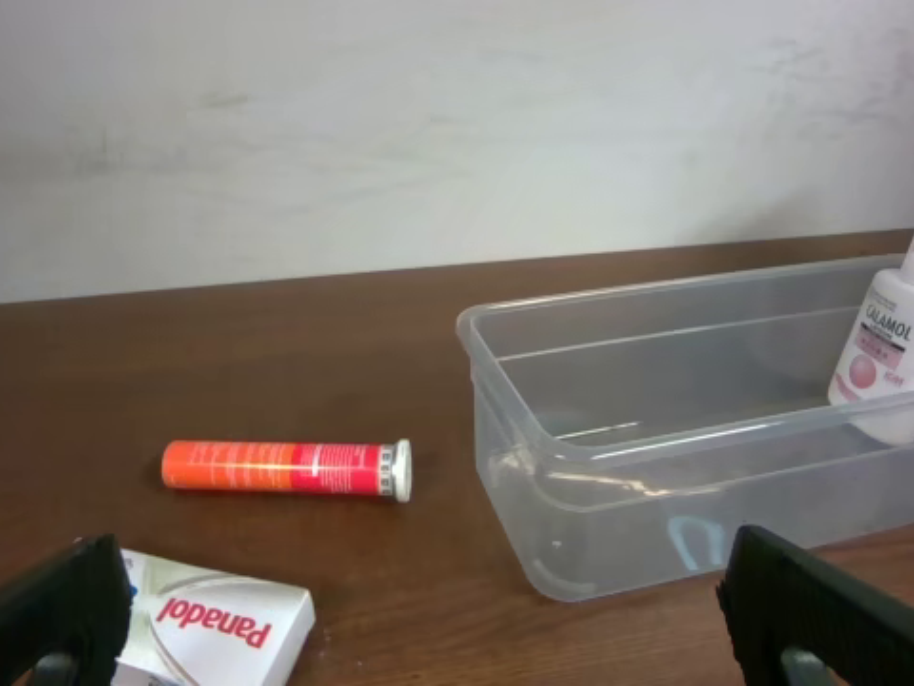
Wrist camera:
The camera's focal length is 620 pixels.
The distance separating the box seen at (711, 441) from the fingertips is 189 millimetres.
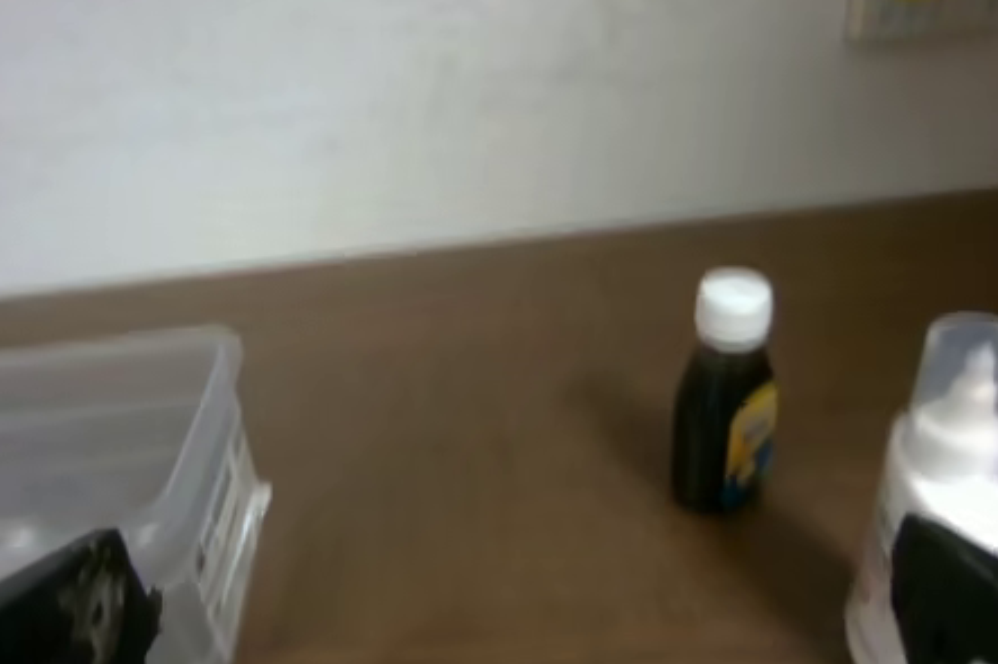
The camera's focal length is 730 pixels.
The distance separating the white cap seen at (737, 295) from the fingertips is 233 millimetres.
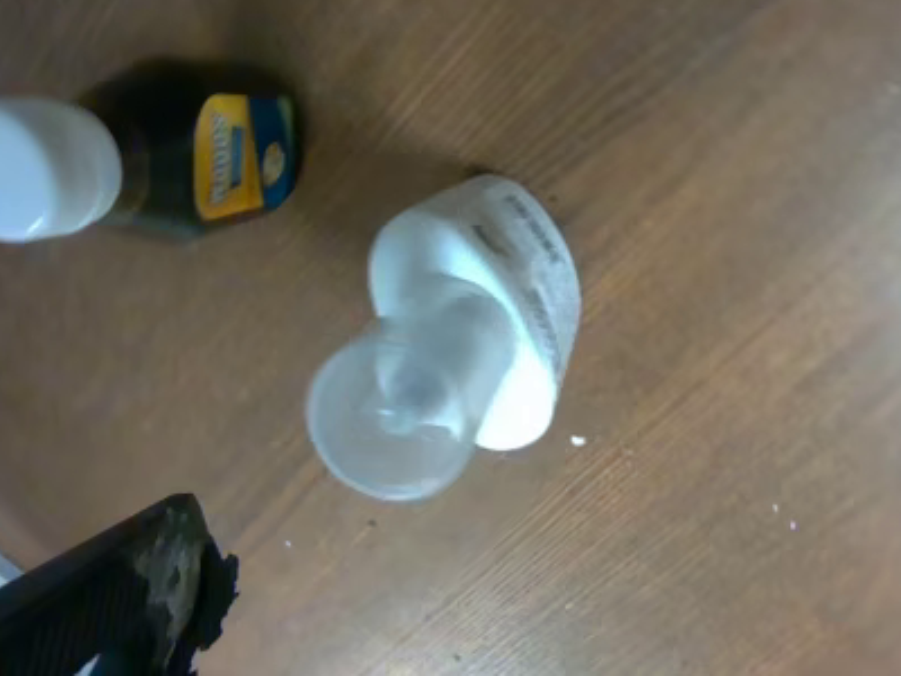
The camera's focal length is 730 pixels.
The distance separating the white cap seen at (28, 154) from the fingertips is 136 millimetres.
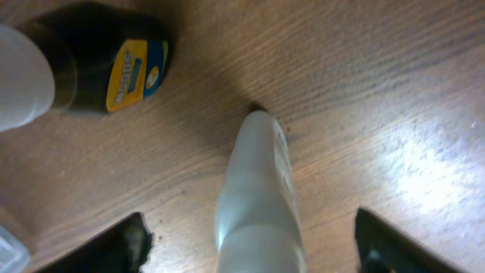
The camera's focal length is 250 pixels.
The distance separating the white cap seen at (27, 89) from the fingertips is 81 millimetres.
